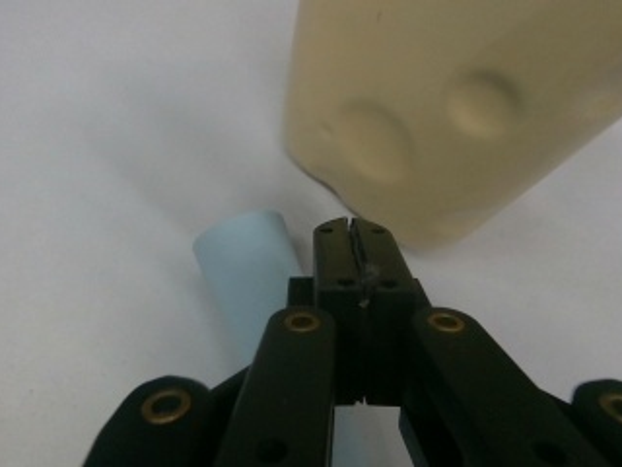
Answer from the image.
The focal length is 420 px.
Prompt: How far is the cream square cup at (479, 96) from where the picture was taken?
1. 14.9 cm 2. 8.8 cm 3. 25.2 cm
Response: 2

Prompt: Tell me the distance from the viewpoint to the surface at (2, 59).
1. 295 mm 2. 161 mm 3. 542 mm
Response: 2

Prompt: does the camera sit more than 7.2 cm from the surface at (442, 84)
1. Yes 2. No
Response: 1

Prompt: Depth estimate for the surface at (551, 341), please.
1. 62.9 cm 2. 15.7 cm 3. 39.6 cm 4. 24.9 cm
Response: 2

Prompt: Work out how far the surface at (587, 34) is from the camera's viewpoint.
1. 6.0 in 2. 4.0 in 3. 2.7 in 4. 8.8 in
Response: 3

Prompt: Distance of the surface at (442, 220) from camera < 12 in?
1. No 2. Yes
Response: 2

